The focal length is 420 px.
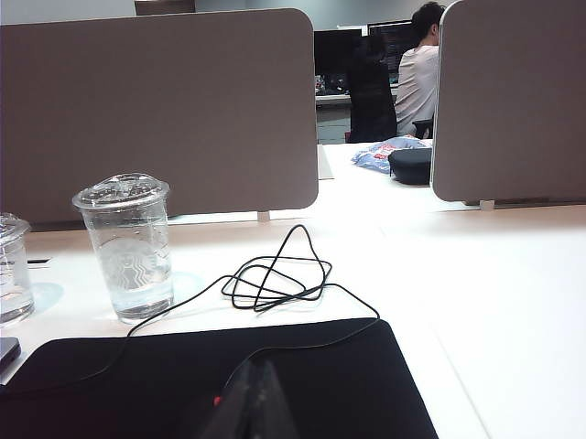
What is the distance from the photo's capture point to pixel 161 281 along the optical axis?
0.47m

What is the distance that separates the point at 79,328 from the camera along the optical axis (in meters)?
0.46

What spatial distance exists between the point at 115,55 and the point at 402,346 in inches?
23.11

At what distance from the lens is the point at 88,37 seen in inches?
24.99

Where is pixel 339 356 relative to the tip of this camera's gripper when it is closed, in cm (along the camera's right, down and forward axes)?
(4.7, 9.1, 29.2)

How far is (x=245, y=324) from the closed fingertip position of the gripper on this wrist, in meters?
0.37

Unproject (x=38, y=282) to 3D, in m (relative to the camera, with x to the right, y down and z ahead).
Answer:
(-0.356, 0.088, 0.574)

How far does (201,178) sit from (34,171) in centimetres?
28.6

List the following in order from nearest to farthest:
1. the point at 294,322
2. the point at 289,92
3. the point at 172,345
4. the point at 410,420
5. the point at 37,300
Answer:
the point at 410,420 → the point at 172,345 → the point at 294,322 → the point at 37,300 → the point at 289,92

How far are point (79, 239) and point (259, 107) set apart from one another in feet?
1.26

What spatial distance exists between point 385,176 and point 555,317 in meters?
0.61

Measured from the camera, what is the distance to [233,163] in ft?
2.35

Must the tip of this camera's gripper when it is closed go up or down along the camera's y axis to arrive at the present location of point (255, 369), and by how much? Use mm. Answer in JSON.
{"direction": "down", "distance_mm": 94}

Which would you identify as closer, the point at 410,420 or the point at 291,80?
the point at 410,420

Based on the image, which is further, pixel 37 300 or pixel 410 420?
pixel 37 300

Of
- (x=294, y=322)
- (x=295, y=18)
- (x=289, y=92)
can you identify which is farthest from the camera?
(x=289, y=92)

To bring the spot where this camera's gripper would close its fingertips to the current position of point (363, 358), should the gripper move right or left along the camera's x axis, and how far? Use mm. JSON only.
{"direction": "right", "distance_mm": 68}

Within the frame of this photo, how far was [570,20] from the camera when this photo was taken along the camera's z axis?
618 mm

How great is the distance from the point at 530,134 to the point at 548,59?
0.12 m

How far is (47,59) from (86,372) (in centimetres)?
50.7

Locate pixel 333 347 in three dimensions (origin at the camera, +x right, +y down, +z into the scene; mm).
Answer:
(34, 124, 402)

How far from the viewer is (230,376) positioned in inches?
14.59

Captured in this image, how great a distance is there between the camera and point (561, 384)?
13.76 inches

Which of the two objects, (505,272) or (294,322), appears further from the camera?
(505,272)

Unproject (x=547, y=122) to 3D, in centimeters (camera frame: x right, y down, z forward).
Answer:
(40.4, -15.6, 67.9)

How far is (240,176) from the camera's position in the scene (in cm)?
72.5

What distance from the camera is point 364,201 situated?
33.01 inches
